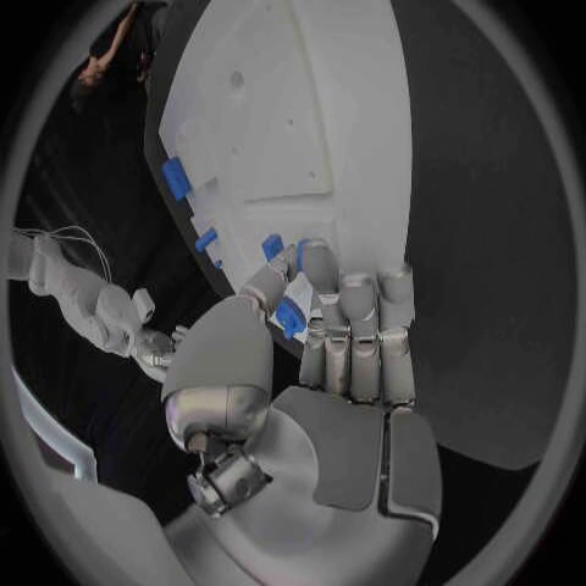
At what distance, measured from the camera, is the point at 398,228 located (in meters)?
0.09

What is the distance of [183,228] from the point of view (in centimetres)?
43.2

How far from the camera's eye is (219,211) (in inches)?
8.43

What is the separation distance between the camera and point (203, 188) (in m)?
0.21

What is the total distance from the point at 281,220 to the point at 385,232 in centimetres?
8.5

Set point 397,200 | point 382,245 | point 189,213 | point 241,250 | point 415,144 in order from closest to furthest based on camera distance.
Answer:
1. point 415,144
2. point 397,200
3. point 382,245
4. point 241,250
5. point 189,213

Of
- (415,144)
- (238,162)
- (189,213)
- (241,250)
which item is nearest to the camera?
(415,144)

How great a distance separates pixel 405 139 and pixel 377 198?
0.111 ft

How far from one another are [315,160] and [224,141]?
10.1 centimetres

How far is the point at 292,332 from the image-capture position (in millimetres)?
264

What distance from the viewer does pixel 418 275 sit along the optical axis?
0.349 feet

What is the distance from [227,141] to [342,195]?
0.375 feet

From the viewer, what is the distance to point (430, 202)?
0.241ft

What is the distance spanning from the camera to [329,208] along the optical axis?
0.380ft

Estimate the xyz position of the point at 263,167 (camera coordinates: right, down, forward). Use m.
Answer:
(-0.026, -0.081, 0.118)

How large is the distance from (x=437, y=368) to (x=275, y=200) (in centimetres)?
22.2

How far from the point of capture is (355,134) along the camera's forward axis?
0.247 ft

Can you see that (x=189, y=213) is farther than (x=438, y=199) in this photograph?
Yes

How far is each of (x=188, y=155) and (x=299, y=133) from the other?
0.486 ft

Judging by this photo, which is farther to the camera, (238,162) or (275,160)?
(238,162)

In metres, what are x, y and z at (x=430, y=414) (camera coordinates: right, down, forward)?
(0.225, 0.160, 0.198)

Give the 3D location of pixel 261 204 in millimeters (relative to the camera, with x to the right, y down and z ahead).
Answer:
(-33, -71, 155)

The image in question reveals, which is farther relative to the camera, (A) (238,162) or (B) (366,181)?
(A) (238,162)
